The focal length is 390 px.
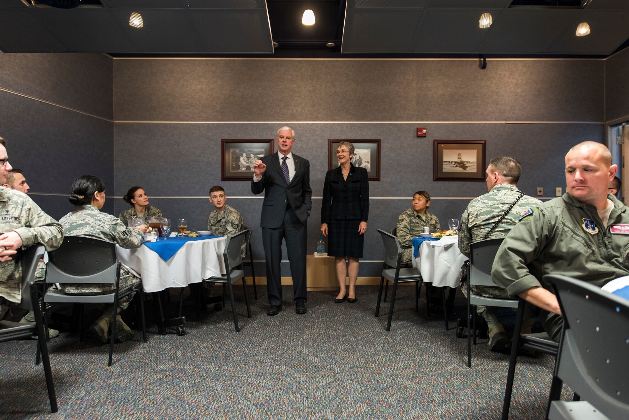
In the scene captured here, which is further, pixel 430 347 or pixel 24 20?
pixel 24 20

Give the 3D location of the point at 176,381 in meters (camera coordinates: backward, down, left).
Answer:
(-2.30, 1.02, 0.82)

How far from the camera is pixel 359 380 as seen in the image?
232cm

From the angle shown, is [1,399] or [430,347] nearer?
[1,399]

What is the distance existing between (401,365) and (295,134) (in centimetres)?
367

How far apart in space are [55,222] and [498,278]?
7.30ft

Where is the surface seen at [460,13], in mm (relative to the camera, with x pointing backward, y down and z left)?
(-4094, -2085, -1552)

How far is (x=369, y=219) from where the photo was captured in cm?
544

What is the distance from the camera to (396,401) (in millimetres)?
2057

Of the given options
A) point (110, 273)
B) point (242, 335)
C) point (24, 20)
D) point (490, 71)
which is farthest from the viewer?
point (490, 71)

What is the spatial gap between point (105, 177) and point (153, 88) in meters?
1.41

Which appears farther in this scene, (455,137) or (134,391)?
(455,137)

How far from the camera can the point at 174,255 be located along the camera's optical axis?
10.0ft

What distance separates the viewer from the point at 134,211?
4.56 m

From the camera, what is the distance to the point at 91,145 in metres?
5.04

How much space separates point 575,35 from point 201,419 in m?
5.30

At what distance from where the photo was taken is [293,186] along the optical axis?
154 inches

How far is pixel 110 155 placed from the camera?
17.8ft

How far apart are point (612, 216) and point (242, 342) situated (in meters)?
2.49

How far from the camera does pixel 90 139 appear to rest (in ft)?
16.5

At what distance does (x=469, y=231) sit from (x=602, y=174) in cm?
121

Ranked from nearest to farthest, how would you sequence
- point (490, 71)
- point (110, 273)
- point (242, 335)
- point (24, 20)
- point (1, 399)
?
point (1, 399) < point (110, 273) < point (242, 335) < point (24, 20) < point (490, 71)

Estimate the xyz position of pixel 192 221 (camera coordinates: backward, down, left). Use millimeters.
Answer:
(-5449, 169, 1732)
